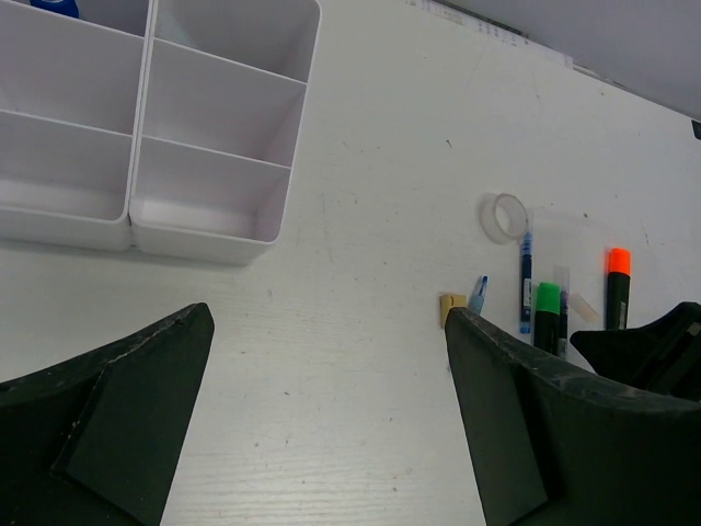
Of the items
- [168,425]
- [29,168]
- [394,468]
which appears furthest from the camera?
[394,468]

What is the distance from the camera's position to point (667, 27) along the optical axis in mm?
568

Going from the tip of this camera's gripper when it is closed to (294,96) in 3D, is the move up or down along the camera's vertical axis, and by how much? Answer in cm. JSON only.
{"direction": "up", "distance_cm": 13.0}

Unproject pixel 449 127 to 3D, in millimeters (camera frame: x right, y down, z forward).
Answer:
(118, -153, 471)

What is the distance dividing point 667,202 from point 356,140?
481mm

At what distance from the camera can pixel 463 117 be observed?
0.483 metres

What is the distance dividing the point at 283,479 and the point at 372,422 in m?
0.085

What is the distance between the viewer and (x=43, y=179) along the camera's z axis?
29.7 centimetres

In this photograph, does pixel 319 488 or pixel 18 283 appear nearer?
pixel 18 283

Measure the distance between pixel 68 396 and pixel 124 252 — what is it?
0.880 ft

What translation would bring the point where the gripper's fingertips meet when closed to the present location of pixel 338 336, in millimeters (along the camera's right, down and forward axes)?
(3, 43, 217)

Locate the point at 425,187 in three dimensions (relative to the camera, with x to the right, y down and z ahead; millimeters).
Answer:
(85, -81, 439)

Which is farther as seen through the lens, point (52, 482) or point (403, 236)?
point (403, 236)

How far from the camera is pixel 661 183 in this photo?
1.984ft

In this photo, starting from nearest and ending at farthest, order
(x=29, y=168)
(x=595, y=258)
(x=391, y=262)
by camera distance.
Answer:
(x=29, y=168), (x=391, y=262), (x=595, y=258)

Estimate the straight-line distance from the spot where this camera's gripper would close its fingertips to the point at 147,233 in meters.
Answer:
0.176

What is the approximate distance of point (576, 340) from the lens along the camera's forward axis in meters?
0.422

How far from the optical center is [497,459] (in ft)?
0.329

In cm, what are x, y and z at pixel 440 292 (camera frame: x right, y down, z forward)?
(9.5, 2.4, 41.7)

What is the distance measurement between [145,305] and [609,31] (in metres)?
0.666

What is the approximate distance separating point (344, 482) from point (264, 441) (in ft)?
0.243

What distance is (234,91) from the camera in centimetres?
28.2

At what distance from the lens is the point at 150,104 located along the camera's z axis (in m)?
0.261

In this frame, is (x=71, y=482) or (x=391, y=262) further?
(x=391, y=262)

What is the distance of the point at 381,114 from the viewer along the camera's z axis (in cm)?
43.9

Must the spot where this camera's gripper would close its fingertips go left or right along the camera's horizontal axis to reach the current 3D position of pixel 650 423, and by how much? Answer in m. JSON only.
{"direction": "right", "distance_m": 0.042}

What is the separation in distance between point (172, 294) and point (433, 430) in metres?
0.249
